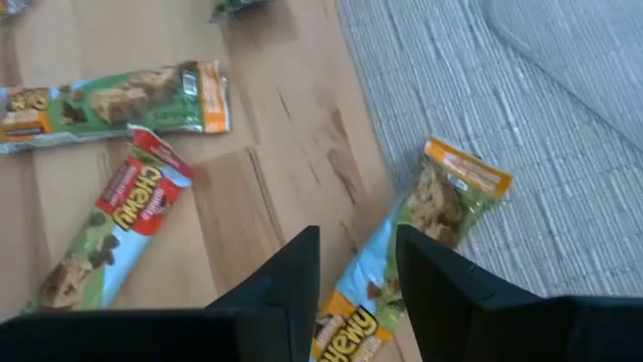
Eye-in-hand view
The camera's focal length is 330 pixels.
(1) Which word, right or left, makes 'the red-pink bar @ (111,231) is not to the ___ of the gripper' false from the camera's view?
a: left b: right
Solution: a
(2) Someone sees this photo reflected in a mirror. Which half, left or right, should they look at to find the green-tan bar @ (111,101)?
a: left b: right
Solution: b
